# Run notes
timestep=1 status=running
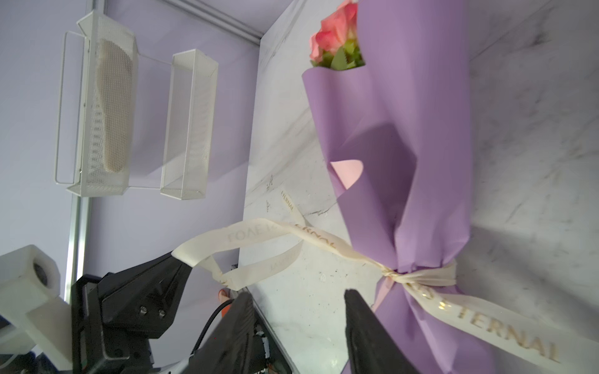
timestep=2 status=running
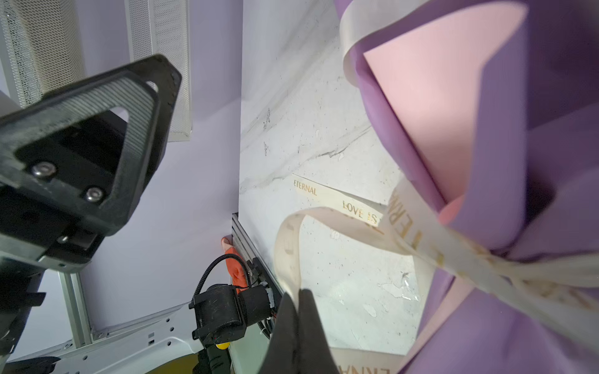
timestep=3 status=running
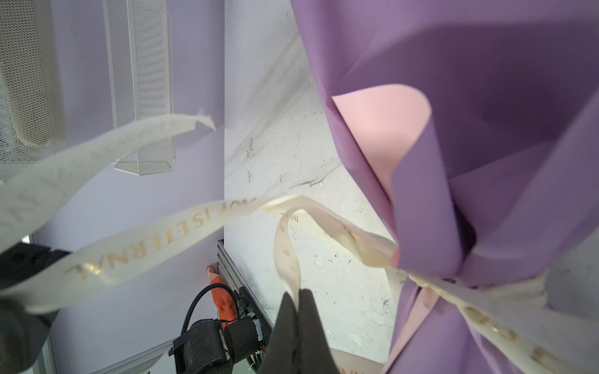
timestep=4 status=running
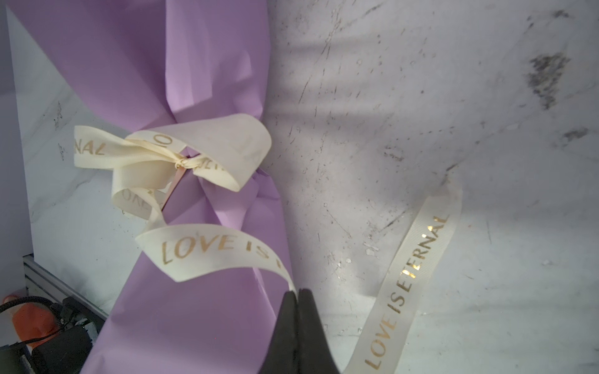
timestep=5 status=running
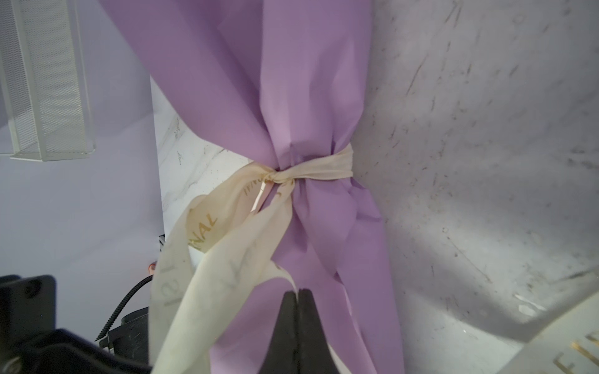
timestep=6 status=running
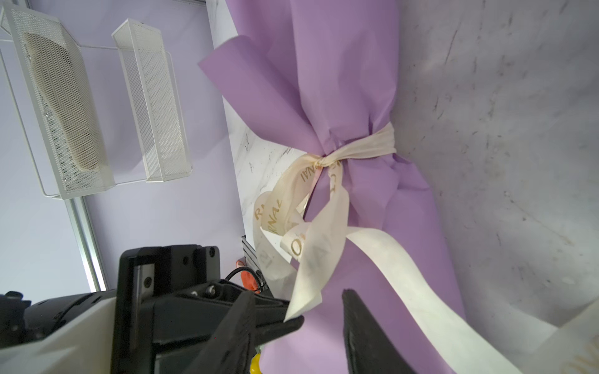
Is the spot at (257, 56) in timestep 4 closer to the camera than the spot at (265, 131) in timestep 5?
No.
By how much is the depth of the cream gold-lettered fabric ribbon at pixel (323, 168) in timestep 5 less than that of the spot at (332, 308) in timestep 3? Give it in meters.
0.139 m.
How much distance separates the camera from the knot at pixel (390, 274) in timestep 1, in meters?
0.171 m.
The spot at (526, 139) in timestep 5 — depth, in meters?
0.100 m.
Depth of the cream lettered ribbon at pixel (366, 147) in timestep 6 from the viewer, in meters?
0.135 m.
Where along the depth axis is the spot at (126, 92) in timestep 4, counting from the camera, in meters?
0.099 m.
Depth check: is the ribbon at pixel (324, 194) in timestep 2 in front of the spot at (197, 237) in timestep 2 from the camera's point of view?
Yes.
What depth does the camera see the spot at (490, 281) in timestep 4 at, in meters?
0.133 m.
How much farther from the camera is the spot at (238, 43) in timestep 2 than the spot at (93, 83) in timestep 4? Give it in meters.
0.472 m.
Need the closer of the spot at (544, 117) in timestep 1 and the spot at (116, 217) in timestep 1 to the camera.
The spot at (544, 117) in timestep 1.
